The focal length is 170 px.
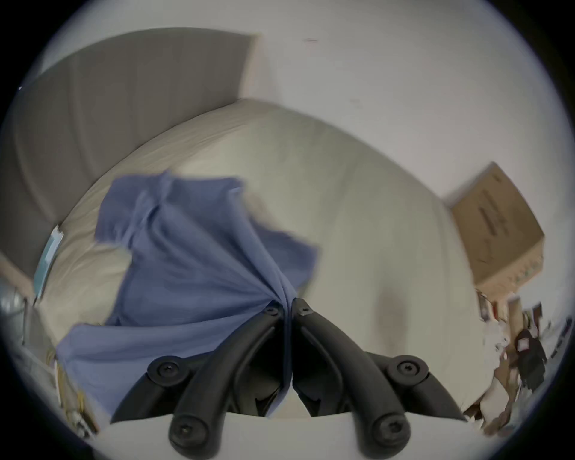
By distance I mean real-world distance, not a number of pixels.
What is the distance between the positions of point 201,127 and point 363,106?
725 mm

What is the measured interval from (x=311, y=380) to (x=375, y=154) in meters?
0.923

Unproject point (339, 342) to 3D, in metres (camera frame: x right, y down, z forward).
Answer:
(0.022, 0.048, 0.061)

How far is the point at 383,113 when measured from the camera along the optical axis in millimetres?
616

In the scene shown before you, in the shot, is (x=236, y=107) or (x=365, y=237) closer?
(x=365, y=237)

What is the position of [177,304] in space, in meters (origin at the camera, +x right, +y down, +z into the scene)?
(-0.152, 0.102, 0.189)

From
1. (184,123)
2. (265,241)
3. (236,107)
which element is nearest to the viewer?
(265,241)

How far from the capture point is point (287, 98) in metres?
0.705

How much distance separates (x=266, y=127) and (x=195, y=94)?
0.303 meters

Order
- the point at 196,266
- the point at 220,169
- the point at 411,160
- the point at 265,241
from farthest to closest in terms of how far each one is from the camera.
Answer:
the point at 411,160, the point at 220,169, the point at 265,241, the point at 196,266

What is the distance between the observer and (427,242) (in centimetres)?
45.9

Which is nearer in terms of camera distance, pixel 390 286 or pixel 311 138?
pixel 390 286

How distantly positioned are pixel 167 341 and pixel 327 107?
0.997m

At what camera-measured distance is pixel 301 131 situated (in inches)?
23.72

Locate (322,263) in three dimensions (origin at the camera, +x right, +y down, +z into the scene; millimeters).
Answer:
(62, 59, 299)

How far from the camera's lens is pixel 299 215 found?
346 mm

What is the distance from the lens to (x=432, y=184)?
770mm

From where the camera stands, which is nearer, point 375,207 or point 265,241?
point 265,241

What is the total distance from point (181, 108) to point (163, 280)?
55.7cm

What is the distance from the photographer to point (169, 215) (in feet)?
0.796

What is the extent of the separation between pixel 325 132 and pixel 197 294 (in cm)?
77.8

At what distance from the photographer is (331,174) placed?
0.477m

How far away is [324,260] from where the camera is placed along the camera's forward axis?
0.304m
